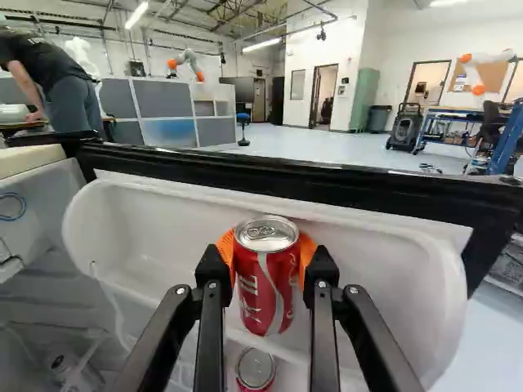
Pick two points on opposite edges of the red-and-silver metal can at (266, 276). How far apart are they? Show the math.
Real size ≈ 10.7 cm
Edge pixels: (266, 215), (266, 335)
Apparent size = 335 - 215 = 120 px
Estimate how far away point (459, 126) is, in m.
3.830
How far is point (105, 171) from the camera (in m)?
0.256
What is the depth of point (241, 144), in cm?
457.0
